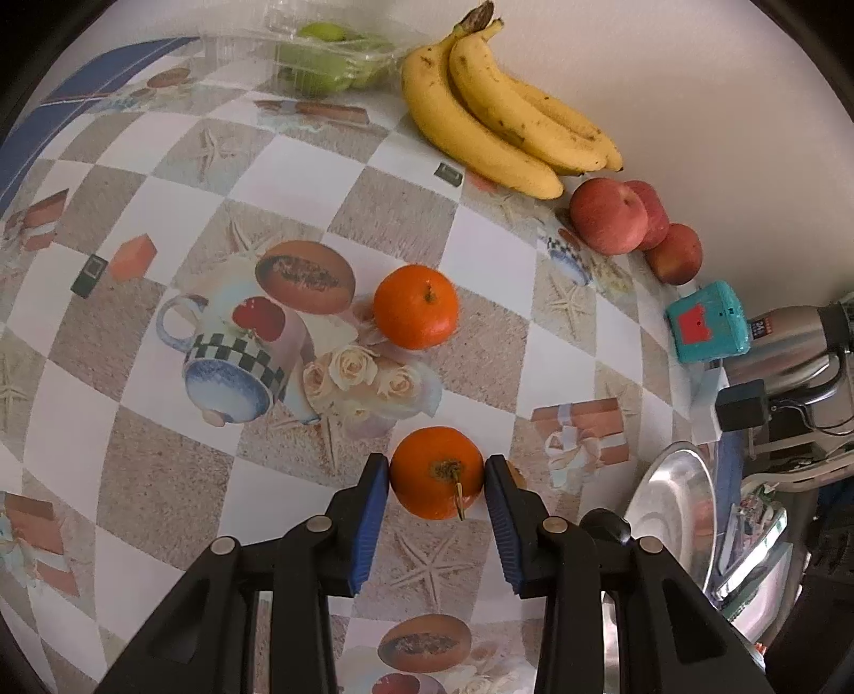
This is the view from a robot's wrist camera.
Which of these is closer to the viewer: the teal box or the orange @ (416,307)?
The orange

